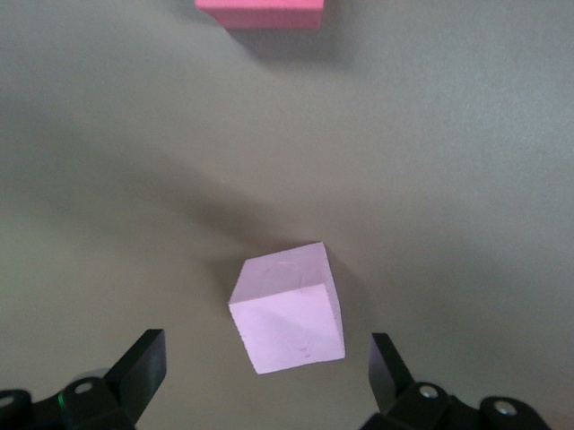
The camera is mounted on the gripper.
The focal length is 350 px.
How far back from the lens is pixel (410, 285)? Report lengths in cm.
27.3 cm
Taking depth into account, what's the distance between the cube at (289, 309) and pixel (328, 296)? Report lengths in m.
0.026 m
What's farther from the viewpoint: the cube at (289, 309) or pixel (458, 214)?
pixel (458, 214)
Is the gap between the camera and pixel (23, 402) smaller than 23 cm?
yes
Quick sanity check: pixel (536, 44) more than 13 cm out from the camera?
yes
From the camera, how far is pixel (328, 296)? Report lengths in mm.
211 mm
